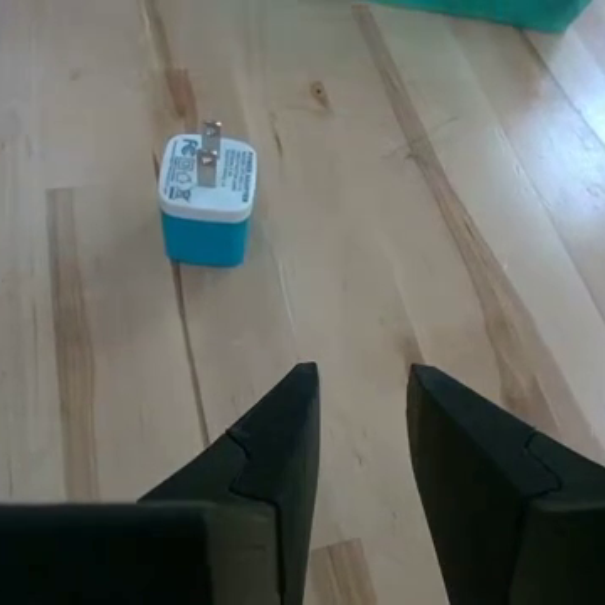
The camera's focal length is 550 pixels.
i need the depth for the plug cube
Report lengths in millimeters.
~185mm
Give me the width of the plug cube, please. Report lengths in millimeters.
~32mm
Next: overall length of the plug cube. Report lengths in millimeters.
~53mm
